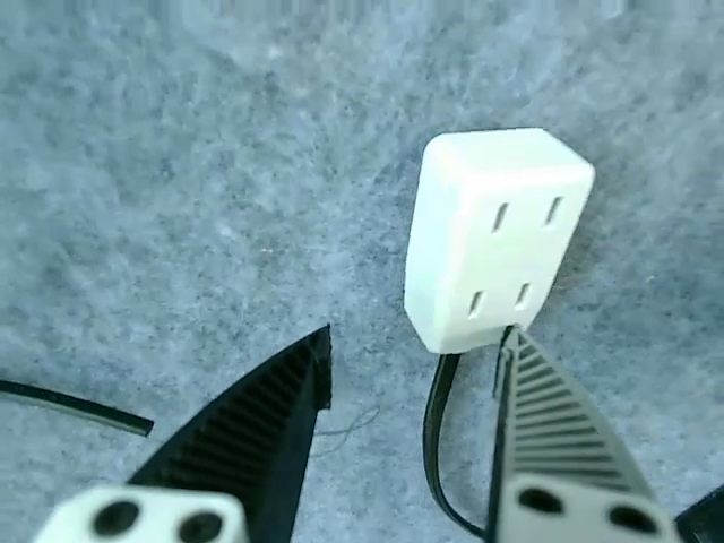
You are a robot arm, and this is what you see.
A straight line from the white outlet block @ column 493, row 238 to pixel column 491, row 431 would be nine centimetres long.
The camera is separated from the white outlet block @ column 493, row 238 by ten centimetres.
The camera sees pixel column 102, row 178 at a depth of eleven centimetres.
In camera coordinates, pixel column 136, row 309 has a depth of thirteen centimetres.
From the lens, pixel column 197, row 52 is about ten centimetres away.
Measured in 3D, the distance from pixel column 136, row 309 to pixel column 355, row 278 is six centimetres.
